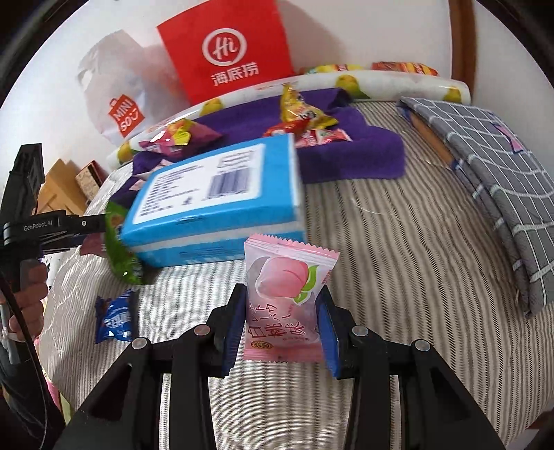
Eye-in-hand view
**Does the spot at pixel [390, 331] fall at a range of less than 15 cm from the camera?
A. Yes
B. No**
A

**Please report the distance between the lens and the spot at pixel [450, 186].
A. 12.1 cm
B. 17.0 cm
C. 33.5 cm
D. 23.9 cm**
B

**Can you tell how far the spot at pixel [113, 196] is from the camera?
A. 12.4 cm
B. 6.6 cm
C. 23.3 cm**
C

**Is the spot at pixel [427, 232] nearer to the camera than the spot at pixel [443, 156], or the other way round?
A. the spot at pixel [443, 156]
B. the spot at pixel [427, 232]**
B

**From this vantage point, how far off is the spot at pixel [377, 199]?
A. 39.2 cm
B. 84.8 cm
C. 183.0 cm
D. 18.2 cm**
D

